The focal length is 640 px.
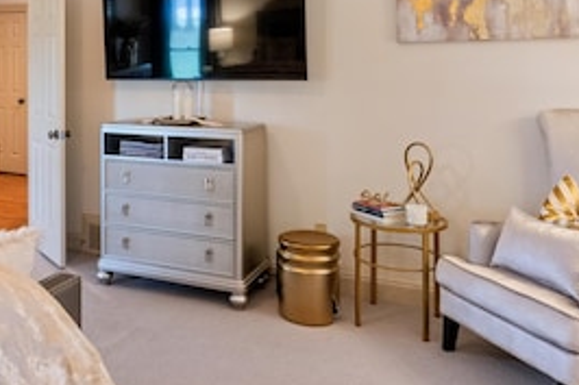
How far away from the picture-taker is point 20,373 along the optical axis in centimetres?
124

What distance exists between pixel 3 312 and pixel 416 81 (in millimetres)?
3022

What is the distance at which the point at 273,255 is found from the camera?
169 inches

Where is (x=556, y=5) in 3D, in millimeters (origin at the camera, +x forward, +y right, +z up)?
(3563, 1354, 995)

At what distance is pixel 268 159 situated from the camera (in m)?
4.17

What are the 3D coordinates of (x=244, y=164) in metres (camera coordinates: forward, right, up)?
(3.76, -0.28, 0.17)

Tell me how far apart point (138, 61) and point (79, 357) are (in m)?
3.07

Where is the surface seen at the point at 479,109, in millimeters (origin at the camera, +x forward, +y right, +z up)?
(3787, 1019, 480)

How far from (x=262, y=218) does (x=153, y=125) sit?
914 mm

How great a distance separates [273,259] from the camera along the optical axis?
430cm

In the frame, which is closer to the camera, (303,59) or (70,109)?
(303,59)

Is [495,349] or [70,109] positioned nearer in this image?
[495,349]

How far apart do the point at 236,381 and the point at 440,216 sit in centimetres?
151

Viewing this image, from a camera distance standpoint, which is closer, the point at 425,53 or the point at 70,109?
the point at 425,53

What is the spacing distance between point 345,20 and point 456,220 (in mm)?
1315

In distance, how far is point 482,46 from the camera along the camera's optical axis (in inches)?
147

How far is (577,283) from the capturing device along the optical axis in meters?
2.89

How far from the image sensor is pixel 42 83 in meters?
4.28

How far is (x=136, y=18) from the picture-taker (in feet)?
13.4

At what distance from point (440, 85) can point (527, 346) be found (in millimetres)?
1524

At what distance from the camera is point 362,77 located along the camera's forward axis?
3936mm
